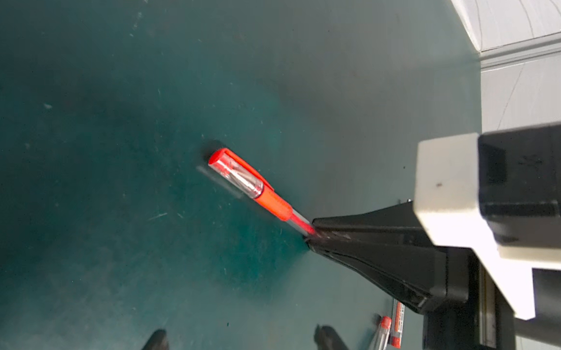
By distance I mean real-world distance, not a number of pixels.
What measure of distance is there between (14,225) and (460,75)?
0.65 meters

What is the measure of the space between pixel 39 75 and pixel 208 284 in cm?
11.3

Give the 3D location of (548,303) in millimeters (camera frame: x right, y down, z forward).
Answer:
(124, 56, 171)

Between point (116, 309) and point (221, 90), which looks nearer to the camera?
point (116, 309)

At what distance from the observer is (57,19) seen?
11.0 cm

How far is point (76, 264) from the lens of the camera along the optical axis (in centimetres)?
11.4

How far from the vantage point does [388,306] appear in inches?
12.94

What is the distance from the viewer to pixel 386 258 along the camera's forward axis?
0.609 feet

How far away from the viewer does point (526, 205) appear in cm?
9.7

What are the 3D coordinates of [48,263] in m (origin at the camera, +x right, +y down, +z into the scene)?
(-0.082, 0.029, 0.107)

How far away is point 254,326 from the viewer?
187mm

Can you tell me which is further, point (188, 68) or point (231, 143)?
point (231, 143)

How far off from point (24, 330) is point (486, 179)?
0.506 ft

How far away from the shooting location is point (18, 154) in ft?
0.33

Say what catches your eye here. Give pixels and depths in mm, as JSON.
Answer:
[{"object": "cap", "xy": [234, 172], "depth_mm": 173}]

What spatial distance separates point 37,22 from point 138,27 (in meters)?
0.04

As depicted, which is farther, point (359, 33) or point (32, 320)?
point (359, 33)

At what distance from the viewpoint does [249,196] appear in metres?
0.19
